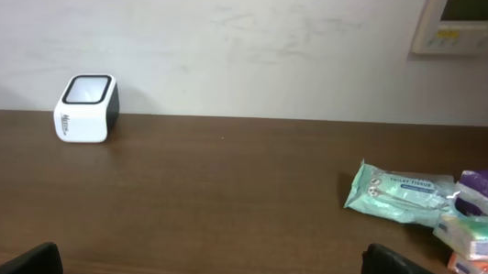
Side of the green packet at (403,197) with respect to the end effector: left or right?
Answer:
right
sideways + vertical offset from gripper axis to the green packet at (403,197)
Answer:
right: 22.6 centimeters, down: 12.0 centimeters
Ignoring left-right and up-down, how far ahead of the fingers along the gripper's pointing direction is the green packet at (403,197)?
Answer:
21.9 centimeters
